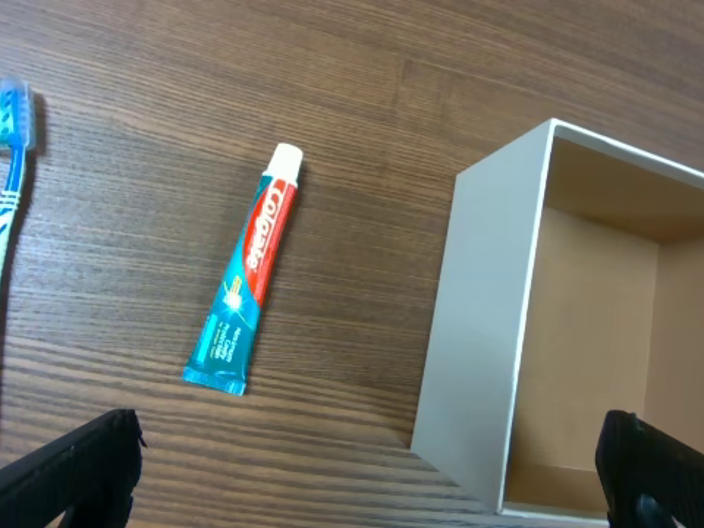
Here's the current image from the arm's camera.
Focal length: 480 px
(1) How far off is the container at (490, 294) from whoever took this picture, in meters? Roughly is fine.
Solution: 0.24m
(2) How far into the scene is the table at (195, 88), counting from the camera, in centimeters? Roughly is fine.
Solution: 29cm
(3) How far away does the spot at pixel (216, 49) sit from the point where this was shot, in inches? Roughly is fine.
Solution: 12in
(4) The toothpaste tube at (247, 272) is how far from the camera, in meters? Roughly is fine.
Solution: 0.27m
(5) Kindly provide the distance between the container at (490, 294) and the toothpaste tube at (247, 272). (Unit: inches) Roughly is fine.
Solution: 5in
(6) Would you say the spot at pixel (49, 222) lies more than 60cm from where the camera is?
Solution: no
